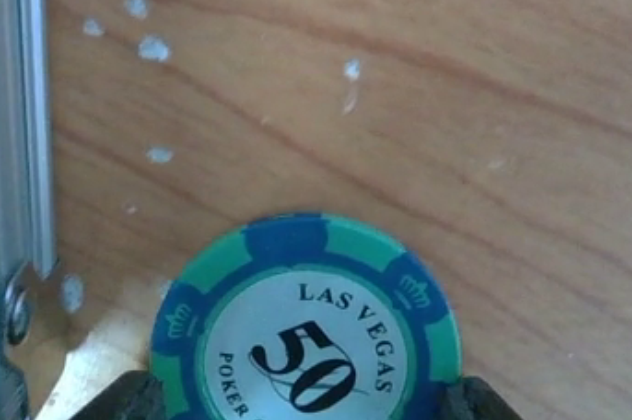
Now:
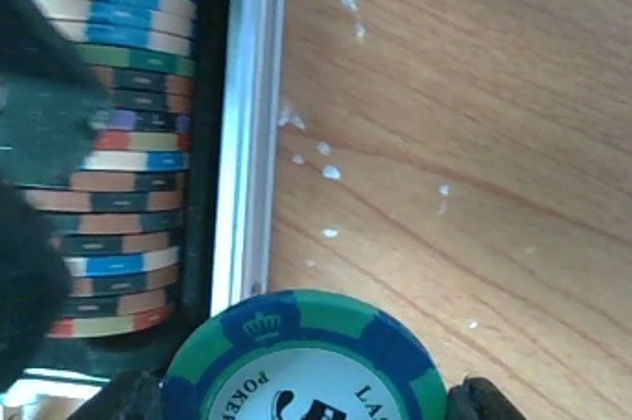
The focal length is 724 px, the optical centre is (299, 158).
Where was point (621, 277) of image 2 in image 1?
out of view
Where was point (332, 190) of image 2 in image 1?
[158, 81]
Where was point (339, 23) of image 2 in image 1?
out of view
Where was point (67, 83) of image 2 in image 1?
moved
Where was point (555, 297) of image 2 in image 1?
[535, 237]
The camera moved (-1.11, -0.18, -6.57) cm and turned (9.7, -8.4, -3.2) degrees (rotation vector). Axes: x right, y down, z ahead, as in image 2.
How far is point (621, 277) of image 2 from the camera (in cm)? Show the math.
In image 1: out of view, so can't triangulate
Depth ≈ 14.7 cm
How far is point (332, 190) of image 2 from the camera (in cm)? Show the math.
In image 1: (158, 81)
Lens distortion: small
Corrected for the turn = (158, 81) rotated by (-9.7, 8.4, 3.2) degrees = (267, 200)
Disparity in x = 267 − 332 = -65 px
Pixels from centre = 267 − 299 = -32 px
Depth = (focal length × move right − pixels from centre × move ahead) / disparity = (724 × (-1.11) − (-32) × (-6.57)) / (-65) = (-803.64 − 210.24) / (-65) = -1013.88 / (-65) = 15.6 cm
